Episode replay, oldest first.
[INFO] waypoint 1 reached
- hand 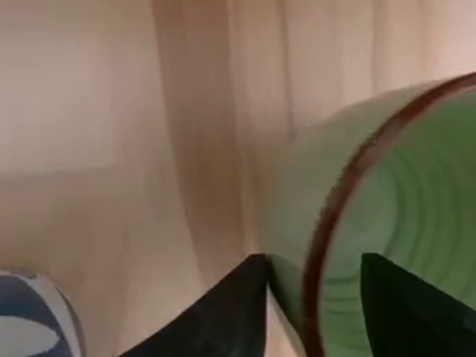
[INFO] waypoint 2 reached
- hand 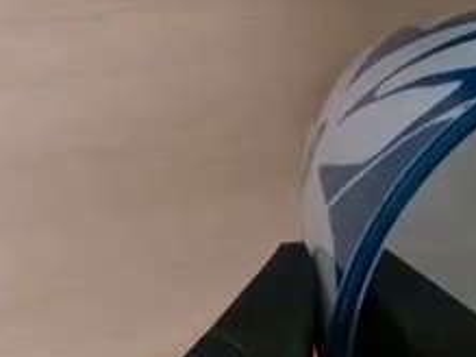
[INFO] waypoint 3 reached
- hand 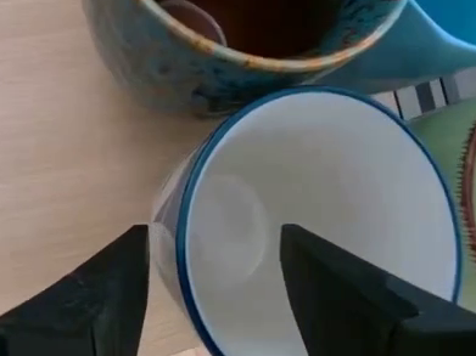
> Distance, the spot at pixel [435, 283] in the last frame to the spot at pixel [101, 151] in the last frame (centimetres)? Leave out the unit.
15.2
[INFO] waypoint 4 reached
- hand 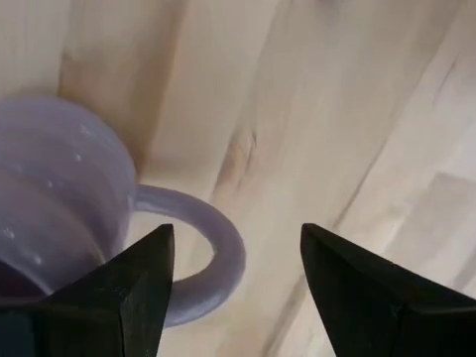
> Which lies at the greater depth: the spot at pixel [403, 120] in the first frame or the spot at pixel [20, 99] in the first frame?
spot at pixel [20, 99] in the first frame
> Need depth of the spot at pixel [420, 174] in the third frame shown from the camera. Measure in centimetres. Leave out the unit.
12.6
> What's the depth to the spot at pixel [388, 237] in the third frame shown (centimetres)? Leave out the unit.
13.6
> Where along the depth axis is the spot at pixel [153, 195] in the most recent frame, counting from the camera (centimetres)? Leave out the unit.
16.4
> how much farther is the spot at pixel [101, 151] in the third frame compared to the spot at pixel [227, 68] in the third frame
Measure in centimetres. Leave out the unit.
9.2
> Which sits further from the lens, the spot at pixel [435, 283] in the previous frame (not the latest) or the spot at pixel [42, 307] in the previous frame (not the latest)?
spot at pixel [435, 283] in the previous frame (not the latest)
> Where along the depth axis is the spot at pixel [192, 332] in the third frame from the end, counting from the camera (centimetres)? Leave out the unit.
20.0
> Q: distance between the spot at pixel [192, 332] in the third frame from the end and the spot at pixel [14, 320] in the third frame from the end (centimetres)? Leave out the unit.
4.8
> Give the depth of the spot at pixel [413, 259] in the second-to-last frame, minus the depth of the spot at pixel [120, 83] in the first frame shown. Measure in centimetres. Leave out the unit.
-3.9
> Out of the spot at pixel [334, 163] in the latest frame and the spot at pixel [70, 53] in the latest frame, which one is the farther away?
spot at pixel [334, 163] in the latest frame
